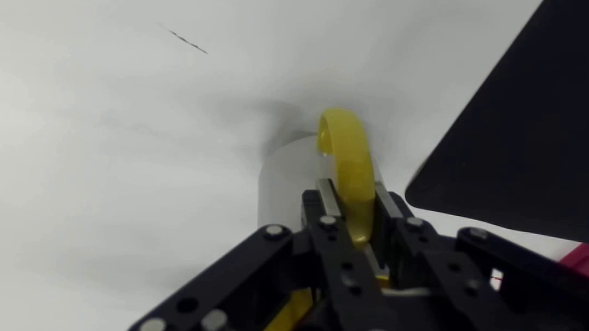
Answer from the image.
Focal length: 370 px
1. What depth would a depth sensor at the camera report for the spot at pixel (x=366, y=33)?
Judging by eye, the spot at pixel (x=366, y=33) is 19.1 cm from the camera.
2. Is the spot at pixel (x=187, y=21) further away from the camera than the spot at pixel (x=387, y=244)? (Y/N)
Y
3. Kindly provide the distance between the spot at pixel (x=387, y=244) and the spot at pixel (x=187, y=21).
As the crow flies, the spot at pixel (x=387, y=244) to the spot at pixel (x=187, y=21) is 14.3 cm.
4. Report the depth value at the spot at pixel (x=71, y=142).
Seen from the camera, the spot at pixel (x=71, y=142) lies at a depth of 23.6 cm.
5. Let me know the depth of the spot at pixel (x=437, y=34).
The spot at pixel (x=437, y=34) is at a depth of 19.3 cm.
